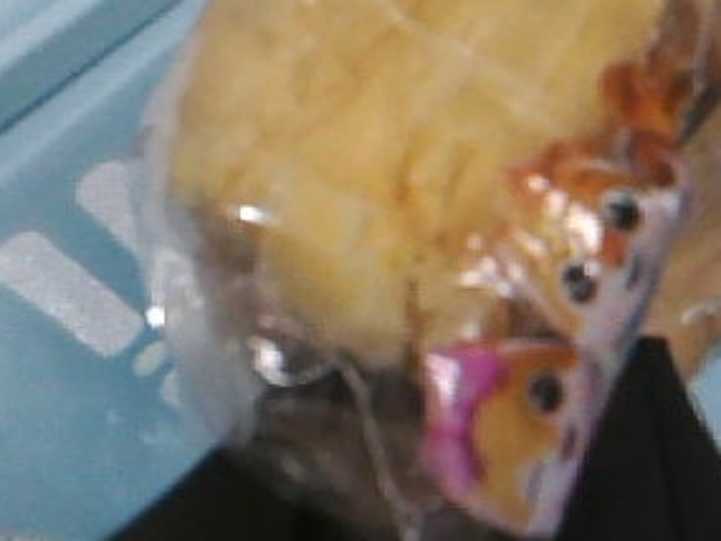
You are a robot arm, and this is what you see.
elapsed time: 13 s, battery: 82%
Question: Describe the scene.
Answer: A golden-yellow, bread-like item sits in a clear plastic bag printed with cartoon animal faces, one of them with a pink bow. Behind it is a light blue surface with pale markings. Dark gripper parts show at the bottom of the blurry close-up.

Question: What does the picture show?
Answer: A blurry close-up of a bread-like item in a clear bag decorated with cartoon animal faces, against a light blue surface.

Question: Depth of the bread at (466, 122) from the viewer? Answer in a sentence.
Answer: The camera sees the bread at (466, 122) at a depth of 9.2 cm.

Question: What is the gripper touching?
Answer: It seems to be the clear bag of bread.

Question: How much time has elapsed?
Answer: 13 s

